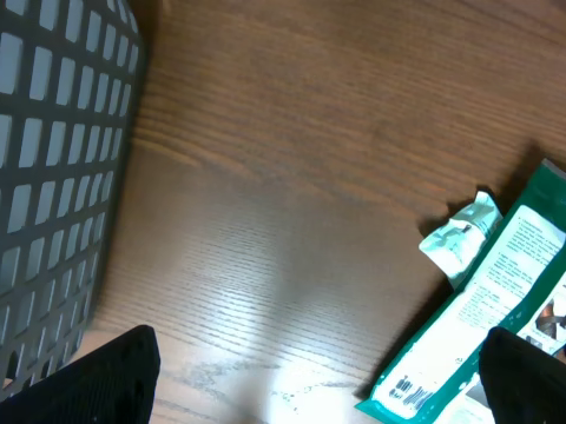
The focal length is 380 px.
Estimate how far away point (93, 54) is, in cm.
24.2
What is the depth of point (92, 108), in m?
0.258
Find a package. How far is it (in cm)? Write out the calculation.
Position in the image: (451, 246)
Edges: (438, 265), (499, 211)
Apparent span = sqrt((499 - 438)^2 + (265 - 211)^2) = 81 px
Real span ≈ 7.5 cm
Distance from the camera = focal length * real span / apparent span = 380 * 7.5 / 81 = 35.2 cm
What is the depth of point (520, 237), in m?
0.337
